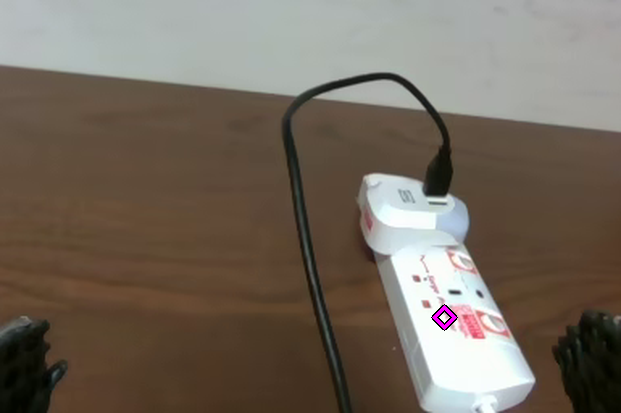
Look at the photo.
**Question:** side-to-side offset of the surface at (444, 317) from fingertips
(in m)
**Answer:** 0.085 right

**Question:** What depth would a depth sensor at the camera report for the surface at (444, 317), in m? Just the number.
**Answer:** 0.301

